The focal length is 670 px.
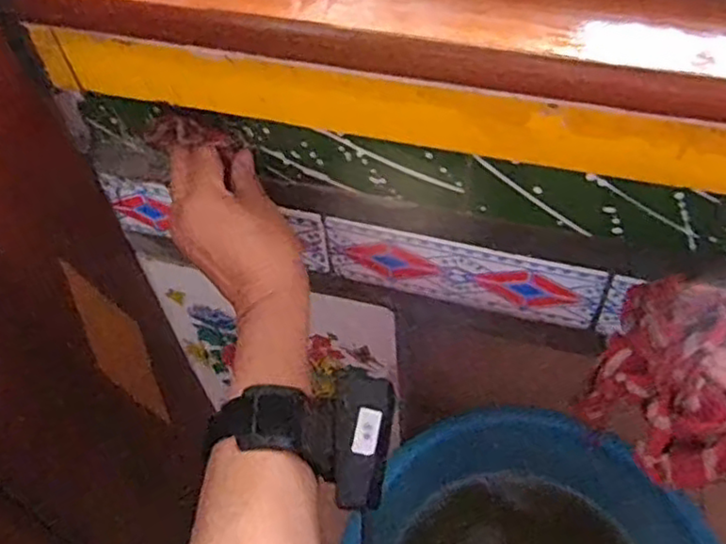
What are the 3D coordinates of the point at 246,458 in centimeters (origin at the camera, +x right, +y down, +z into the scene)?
(-6.0, 9.5, 35.0)

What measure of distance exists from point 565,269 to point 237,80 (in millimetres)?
245

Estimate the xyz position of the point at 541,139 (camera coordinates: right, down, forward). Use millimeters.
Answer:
(98, -73, 366)

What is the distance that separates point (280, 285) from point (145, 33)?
0.169m

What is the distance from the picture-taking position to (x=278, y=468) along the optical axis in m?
0.352

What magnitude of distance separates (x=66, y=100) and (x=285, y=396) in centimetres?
29.3

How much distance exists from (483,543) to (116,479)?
0.417 m

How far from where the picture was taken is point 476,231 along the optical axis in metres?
0.474

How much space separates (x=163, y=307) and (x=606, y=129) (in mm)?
466

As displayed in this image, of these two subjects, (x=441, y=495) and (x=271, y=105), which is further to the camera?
(x=441, y=495)

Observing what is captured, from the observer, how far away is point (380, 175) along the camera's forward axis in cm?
46.0

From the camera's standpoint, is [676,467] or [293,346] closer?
[676,467]

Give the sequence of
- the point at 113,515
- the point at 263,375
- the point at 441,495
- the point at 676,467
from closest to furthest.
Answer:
the point at 676,467 < the point at 263,375 < the point at 113,515 < the point at 441,495

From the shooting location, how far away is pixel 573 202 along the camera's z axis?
427mm

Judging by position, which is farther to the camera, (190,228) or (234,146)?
(234,146)

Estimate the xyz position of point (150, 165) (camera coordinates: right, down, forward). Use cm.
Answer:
(-16.5, -8.3, 52.0)

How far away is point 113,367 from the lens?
0.625 meters

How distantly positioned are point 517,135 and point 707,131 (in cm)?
9.4

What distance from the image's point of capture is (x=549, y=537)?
793mm

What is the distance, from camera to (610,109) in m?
0.338

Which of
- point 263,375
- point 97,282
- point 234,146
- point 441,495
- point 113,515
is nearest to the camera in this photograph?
point 263,375

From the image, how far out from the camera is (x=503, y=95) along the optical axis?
352mm

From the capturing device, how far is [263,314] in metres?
0.398
